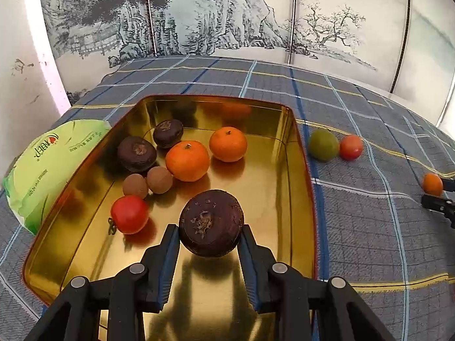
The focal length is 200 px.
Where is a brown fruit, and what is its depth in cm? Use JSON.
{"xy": [160, 180], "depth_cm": 17.4}
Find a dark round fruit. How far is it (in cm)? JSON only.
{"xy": [210, 219], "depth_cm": 10.6}
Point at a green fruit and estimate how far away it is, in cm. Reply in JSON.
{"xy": [323, 144], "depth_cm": 19.3}
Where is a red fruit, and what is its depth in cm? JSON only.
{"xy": [129, 212], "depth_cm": 14.2}
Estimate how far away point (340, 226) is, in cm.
15.5
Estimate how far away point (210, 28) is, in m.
0.55
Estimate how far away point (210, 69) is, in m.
0.44
